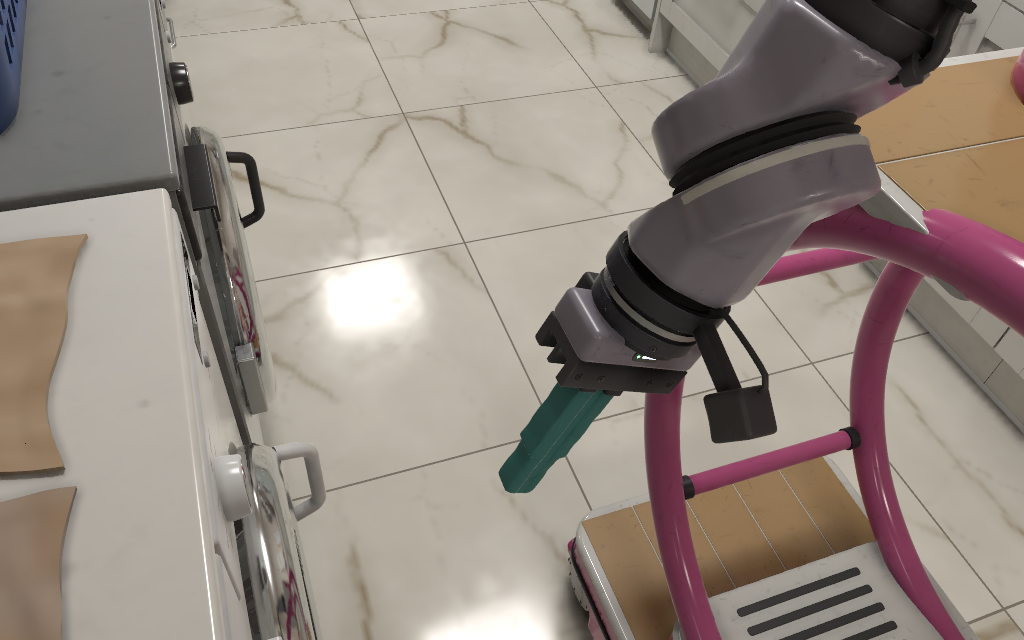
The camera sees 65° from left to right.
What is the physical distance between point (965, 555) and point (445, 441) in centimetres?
100.9

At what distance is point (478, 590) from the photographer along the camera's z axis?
4.601 ft

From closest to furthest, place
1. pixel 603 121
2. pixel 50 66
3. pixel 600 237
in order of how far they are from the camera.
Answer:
pixel 50 66 → pixel 600 237 → pixel 603 121

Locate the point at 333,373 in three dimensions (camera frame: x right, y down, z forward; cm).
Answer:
(-37.8, 11.3, 170.7)

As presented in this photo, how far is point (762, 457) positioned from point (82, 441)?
0.884m

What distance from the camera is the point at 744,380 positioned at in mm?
1774

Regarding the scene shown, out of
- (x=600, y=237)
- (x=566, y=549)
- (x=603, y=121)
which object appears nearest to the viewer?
(x=566, y=549)

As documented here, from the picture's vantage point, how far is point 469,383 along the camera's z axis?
1714 mm

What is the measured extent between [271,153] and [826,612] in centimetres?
177.3

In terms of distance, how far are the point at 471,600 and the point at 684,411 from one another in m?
0.609

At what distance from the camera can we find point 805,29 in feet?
1.053

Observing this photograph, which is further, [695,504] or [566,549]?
[566,549]

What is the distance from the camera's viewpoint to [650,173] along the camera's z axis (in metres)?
2.275

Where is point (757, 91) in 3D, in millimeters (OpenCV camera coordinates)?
(103, -96, 337)

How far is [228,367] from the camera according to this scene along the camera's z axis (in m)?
0.997

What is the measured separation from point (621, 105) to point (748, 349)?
2.246 meters

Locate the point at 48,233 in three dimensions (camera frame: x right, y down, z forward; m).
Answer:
(-0.411, -0.077, 0.714)

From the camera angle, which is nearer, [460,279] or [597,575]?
[597,575]

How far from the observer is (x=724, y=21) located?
2.330 m

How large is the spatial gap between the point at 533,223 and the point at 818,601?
120.8 centimetres

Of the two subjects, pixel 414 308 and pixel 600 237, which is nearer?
pixel 414 308

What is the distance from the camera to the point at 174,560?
0.516m

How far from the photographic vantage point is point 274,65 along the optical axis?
8.296 ft
